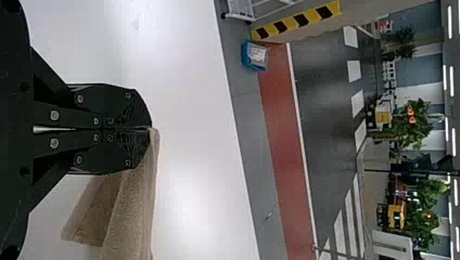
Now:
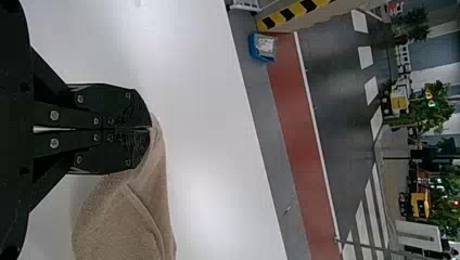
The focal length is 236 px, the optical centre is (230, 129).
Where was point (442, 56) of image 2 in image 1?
[425, 75]
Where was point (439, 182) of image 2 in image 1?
[415, 195]
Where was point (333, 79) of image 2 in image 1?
[321, 91]
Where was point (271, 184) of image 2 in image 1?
[254, 190]
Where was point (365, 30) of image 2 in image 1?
[355, 45]
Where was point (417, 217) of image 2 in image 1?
[392, 228]
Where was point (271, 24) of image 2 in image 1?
[265, 34]
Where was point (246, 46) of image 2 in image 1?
[239, 54]
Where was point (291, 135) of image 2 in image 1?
[276, 144]
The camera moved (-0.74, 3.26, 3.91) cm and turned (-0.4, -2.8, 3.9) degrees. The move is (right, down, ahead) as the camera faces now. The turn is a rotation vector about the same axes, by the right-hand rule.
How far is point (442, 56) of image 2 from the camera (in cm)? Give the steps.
Same point in image 1: (425, 75)
Lens distortion: small
With the camera's turn undone = (425, 75) rotated by (0.4, 2.8, -3.9) degrees = (441, 57)
Shift in x = 441 - 442 = -1 px, too small to triangulate
Estimated depth ≈ 1132.0 cm
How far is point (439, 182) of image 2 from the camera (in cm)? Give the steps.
Same point in image 1: (415, 195)
Lens distortion: small
With the camera's turn undone = (415, 195) rotated by (0.4, 2.8, -3.9) degrees = (438, 182)
Shift in x = 438 - 439 = -1 px, too small to triangulate
Estimated depth ≈ 1033.1 cm
